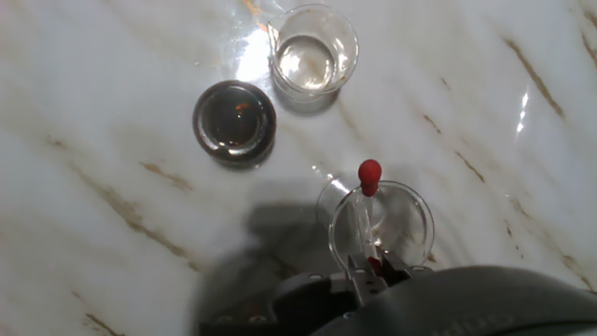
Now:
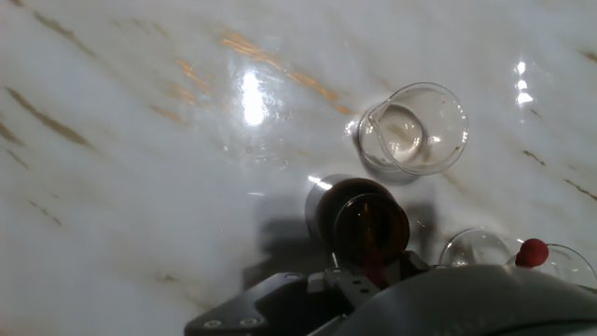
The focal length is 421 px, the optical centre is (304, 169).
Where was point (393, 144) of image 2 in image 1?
[306, 77]
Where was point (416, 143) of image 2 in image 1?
[326, 77]
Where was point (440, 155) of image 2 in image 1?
[346, 98]
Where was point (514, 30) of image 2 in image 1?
out of view
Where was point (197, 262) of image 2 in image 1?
[89, 136]
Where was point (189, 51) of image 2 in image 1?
out of view
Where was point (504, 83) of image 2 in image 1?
[422, 47]
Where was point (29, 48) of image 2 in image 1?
out of view
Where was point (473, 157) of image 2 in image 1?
[376, 108]
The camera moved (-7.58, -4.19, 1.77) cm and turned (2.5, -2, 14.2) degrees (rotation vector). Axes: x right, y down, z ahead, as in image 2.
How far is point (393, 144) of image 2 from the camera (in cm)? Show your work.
In image 1: (306, 77)
Lens distortion: small
With the camera's turn undone = (306, 77) rotated by (-2.5, 2, -14.2) degrees = (300, 96)
Parallax in x = 300 − 393 = -93 px
Pixels from centre = 300 − 304 = -4 px
Depth = (focal length × move right − pixels from centre × move ahead) ÷ parallax = (421 × (-7.58) − (-4) × 1.77) ÷ (-93) = (-3191.18 − (-7.08)) ÷ (-93) = -3184.1 ÷ (-93) = 34.2 cm
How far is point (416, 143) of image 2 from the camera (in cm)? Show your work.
In image 1: (326, 77)
Lens distortion: small
With the camera's turn undone = (326, 77) rotated by (-2.5, 2, -14.2) degrees = (320, 91)
Parallax in x = 320 − 416 = -96 px
Pixels from centre = 320 − 304 = 16 px
Depth = (focal length × move right − pixels from centre × move ahead) ÷ parallax = (421 × (-7.58) − 16 × 1.77) ÷ (-96) = (-3191.18 − 28.32) ÷ (-96) = -3219.5 ÷ (-96) = 33.5 cm
